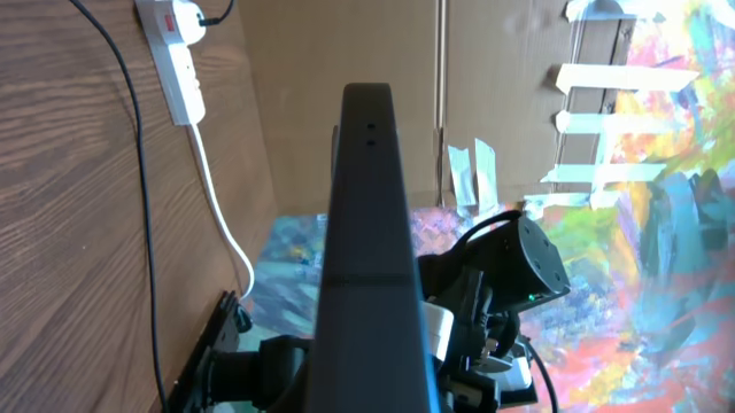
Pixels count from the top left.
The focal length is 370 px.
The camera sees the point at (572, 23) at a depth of 81.8 centimeters.
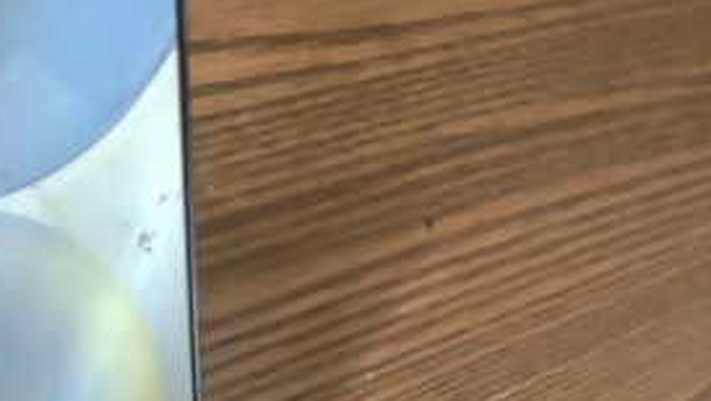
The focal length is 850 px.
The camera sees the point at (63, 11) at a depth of 8.5 centimeters.
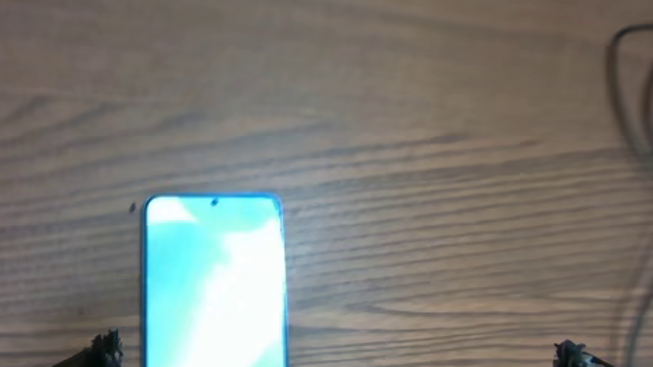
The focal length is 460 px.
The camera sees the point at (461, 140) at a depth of 33.3 centimeters.
